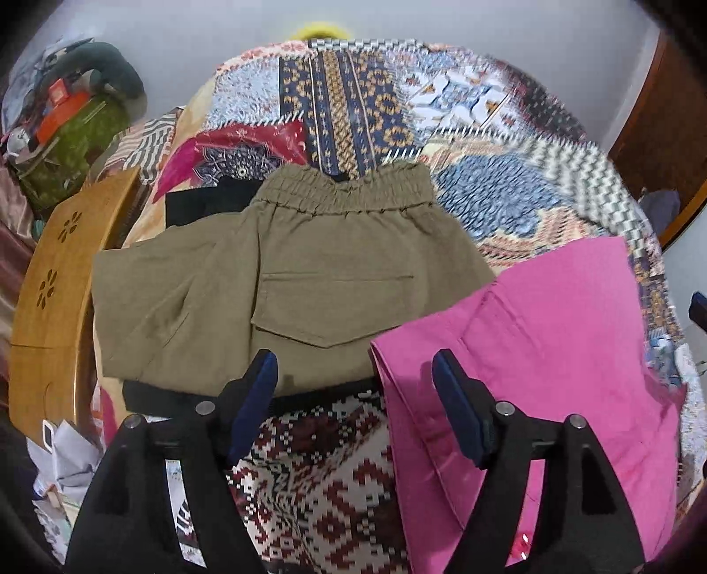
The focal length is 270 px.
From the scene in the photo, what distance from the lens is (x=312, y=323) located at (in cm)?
18.3

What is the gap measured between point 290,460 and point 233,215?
218 mm

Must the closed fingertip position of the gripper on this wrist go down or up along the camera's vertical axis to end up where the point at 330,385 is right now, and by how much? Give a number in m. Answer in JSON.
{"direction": "down", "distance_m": 0.033}

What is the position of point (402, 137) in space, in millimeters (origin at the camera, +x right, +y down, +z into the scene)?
(66, -204, 335)

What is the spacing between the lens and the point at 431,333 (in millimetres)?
139

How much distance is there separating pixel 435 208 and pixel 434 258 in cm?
4.7

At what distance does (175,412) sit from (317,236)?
0.19 metres

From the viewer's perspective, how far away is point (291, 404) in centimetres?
18.2

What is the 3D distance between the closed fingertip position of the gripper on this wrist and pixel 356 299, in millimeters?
61

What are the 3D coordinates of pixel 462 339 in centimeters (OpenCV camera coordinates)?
(5.7, 2.9, 13.4)

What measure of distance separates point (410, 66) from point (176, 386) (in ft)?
1.85

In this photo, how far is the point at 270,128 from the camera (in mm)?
317

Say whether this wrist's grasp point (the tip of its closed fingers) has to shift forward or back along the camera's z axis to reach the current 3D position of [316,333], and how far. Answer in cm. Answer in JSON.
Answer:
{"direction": "forward", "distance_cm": 4.9}

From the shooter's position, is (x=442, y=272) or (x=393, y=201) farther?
(x=393, y=201)

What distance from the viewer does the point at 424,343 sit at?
0.14 m

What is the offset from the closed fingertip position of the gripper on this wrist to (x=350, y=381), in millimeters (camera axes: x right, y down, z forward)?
(-3, 30, 42)

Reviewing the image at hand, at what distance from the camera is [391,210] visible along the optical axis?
22.3 cm

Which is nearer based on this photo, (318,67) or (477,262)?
(477,262)

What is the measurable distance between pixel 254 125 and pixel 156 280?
24.8 cm

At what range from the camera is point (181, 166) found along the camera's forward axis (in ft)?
0.91

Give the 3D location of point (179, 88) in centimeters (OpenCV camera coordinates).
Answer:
(-80.8, -90.5, 80.3)

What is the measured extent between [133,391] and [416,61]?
0.62 m

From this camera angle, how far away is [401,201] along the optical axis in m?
0.22

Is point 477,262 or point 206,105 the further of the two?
point 206,105

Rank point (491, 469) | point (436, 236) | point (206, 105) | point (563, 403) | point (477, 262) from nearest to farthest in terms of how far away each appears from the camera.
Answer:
point (491, 469) < point (563, 403) < point (477, 262) < point (436, 236) < point (206, 105)

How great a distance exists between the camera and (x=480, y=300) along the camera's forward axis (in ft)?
0.46

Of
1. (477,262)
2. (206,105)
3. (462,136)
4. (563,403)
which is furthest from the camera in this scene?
(206,105)
